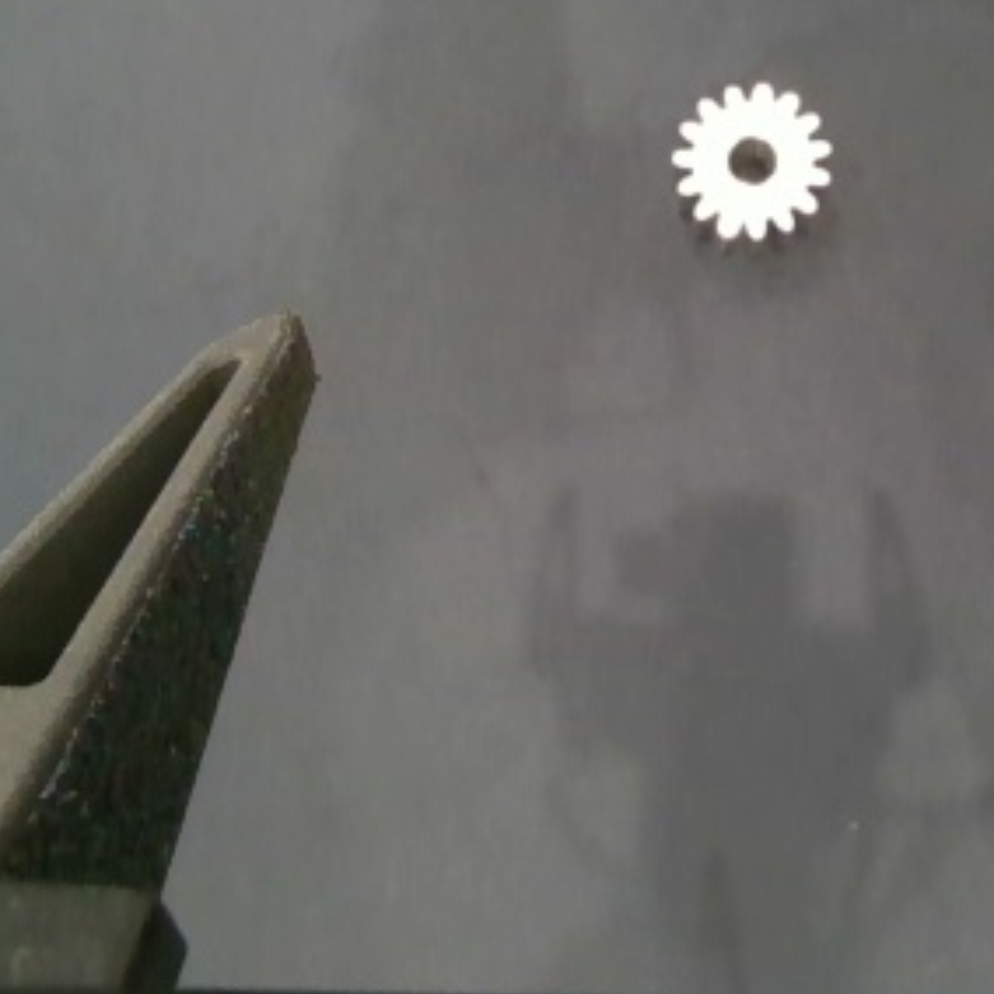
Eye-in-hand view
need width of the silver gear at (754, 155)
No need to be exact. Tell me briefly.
About 5cm across.
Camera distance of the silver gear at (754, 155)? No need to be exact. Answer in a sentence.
The depth is 39cm.
